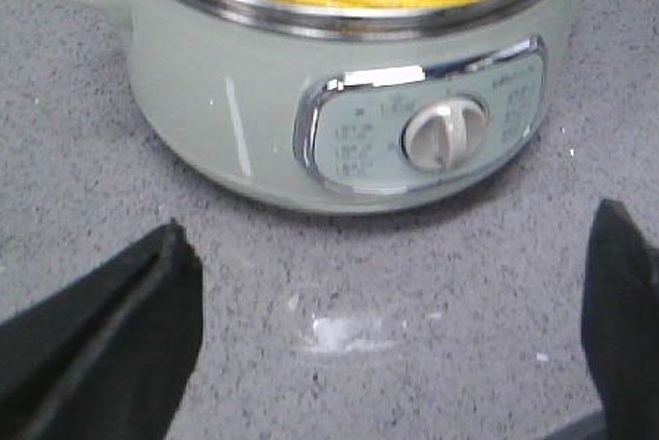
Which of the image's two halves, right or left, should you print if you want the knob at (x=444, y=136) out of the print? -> left
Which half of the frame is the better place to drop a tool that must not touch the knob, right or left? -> left
